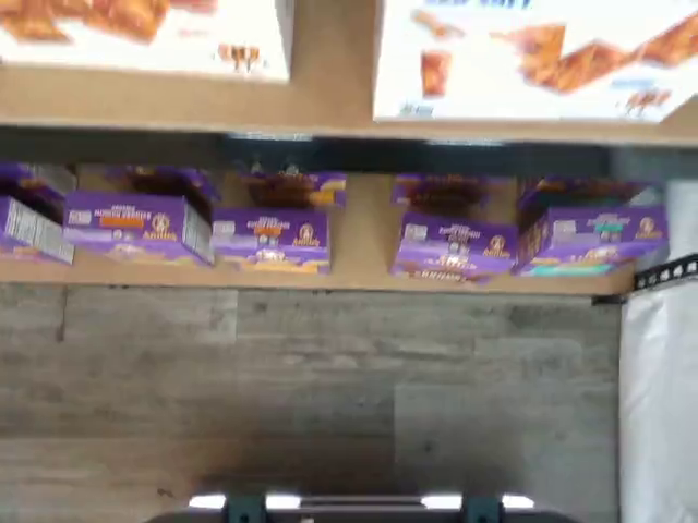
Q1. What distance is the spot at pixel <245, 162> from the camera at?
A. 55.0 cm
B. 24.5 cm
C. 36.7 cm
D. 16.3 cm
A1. C

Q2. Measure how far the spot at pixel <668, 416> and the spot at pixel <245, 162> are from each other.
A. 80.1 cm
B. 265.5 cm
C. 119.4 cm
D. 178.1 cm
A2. A

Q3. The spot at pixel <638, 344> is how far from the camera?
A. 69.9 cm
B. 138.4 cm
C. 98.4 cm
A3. C

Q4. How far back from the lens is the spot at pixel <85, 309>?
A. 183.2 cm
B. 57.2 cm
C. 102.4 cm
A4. C

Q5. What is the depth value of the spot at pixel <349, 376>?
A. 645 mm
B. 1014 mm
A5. B

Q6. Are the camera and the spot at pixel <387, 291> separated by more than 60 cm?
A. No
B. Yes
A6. B

